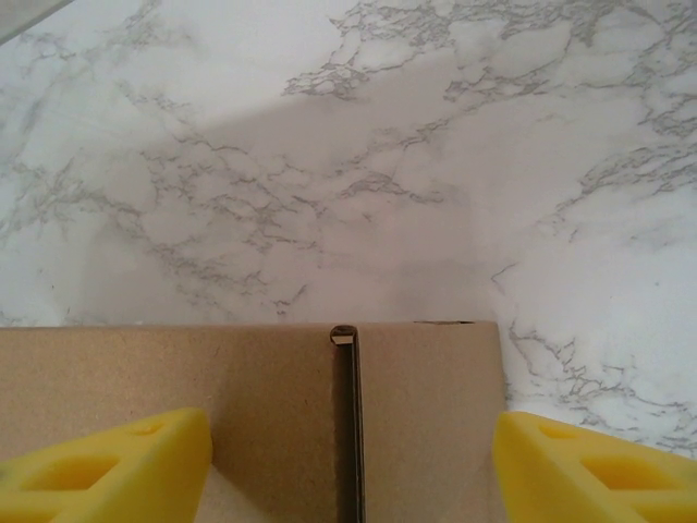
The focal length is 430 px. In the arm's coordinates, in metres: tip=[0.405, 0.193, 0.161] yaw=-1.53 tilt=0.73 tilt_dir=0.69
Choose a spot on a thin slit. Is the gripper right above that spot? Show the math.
Thin slit: at (350, 413)
Going straight down, the gripper lands at: (351, 430)
Error right in the image ~ 0.003 m
Error up in the image ~ 0.005 m
Image right, in the arm's axes = (cos(yaw), sin(yaw)) = (cos(-1.53), sin(-1.53)) = (0.041, -0.999)
Image up, in the arm's axes = (-sin(yaw), cos(yaw)) = (0.999, 0.041)
Move = error right * image right + error up * image up = 0.003 * (0.041, -0.999) + 0.005 * (0.999, 0.041) = (0.005, -0.003) m
Target = tip + move = (0.405, 0.193) + (0.005, -0.003) = (0.410, 0.190) m
Distance to move = sqrt(0.005**2 + (-0.003)**2) = 0.006 m
Lined up (within 0.02 m)? 0.006 < 0.02, so yes
